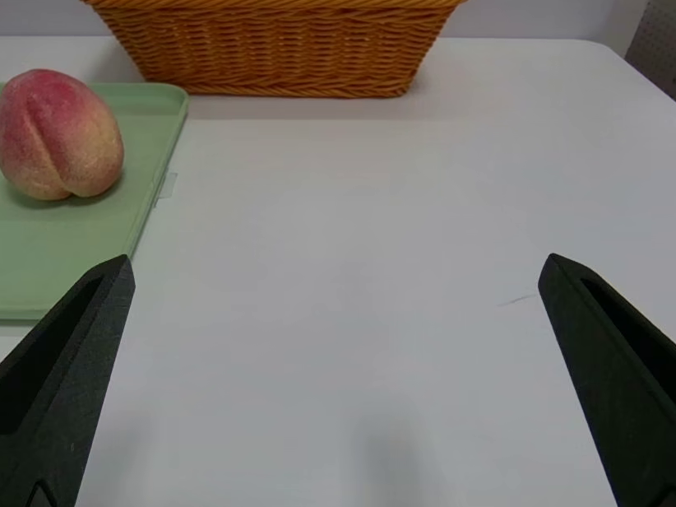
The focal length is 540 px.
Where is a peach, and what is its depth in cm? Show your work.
Location: (57, 134)
Edges: (50, 70), (61, 200)
Size in pixels = sqrt((61 - 50)**2 + (200 - 70)**2) = 130 px
Actual size ~ 7.3 cm
Depth = focal length * actual size / size in pixels = 540 * 7.3 / 130 = 30.3 cm
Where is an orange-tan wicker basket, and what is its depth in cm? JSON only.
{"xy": [285, 48], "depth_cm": 41.3}
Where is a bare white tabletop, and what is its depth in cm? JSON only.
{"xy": [333, 341], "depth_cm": 24.9}
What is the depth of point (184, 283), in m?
0.28
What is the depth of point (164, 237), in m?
0.31
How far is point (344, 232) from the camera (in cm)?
31.2
